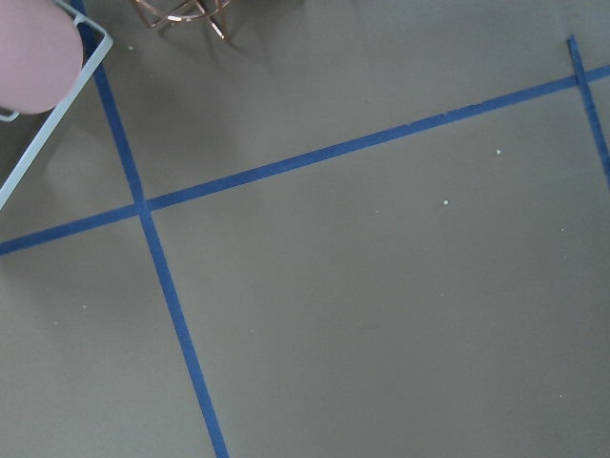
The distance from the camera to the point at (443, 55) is 15.0 in.
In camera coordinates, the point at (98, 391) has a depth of 14.0 in.
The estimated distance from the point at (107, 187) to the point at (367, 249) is 8.6 in.
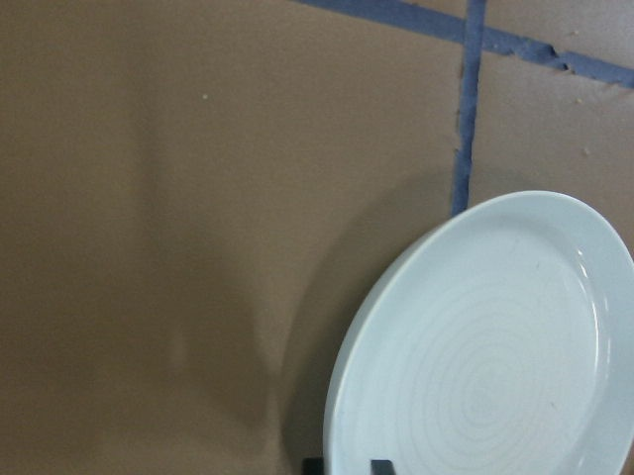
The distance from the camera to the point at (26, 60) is 4.8 in.
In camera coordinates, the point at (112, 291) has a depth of 5.4 in.
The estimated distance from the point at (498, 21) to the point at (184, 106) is 5.4 in.
